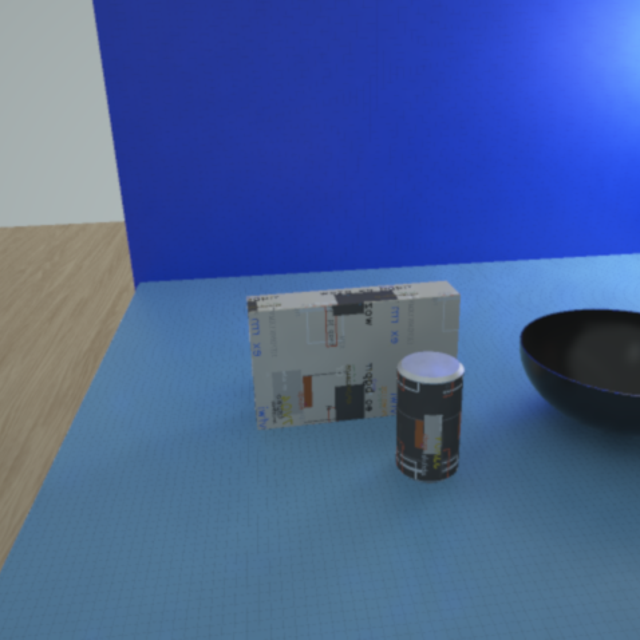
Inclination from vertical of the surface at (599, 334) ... 25 deg
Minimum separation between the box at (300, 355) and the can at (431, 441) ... 0.076 m
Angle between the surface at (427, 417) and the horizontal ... 90 deg
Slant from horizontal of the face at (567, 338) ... 63 deg
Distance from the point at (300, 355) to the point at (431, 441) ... 0.185 m
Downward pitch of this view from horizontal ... 22 deg
